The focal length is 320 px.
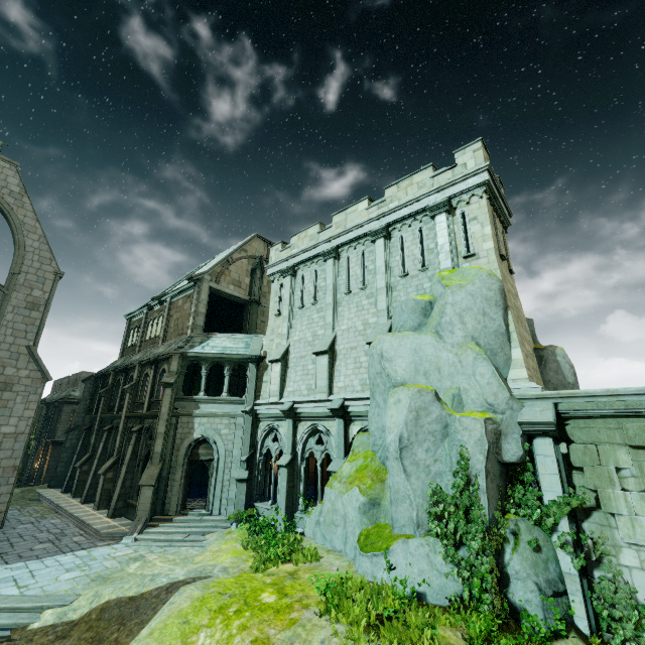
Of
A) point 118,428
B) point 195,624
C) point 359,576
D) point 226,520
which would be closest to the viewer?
point 195,624

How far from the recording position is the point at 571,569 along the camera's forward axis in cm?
817

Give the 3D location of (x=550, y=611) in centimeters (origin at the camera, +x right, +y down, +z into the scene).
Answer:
(547, 692, 773)

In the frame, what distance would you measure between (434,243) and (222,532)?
16.8 meters

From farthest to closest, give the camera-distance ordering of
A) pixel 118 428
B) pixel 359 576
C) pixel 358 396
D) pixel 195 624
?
pixel 118 428
pixel 358 396
pixel 359 576
pixel 195 624

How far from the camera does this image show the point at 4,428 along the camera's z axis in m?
17.1

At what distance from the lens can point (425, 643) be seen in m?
6.29

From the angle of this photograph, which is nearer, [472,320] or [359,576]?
[359,576]

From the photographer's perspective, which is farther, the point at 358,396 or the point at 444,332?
the point at 358,396

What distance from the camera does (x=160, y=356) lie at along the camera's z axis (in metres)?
20.6

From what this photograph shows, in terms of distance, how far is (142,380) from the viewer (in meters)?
21.8

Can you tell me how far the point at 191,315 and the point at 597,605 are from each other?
72.3 ft

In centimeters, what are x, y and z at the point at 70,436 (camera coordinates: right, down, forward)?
(-2098, 950, 2680)

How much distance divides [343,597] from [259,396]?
1238 centimetres

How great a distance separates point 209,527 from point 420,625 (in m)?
12.5

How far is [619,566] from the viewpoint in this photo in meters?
7.94

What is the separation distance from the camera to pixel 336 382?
15430 mm

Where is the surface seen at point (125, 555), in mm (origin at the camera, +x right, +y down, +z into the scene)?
(-8114, 9608, 13281)

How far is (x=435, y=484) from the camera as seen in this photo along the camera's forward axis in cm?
907

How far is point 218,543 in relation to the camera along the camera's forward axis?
14328 mm

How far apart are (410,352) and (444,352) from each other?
1.16 m

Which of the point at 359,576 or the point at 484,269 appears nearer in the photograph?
the point at 359,576

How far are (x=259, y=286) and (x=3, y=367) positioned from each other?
1579 centimetres
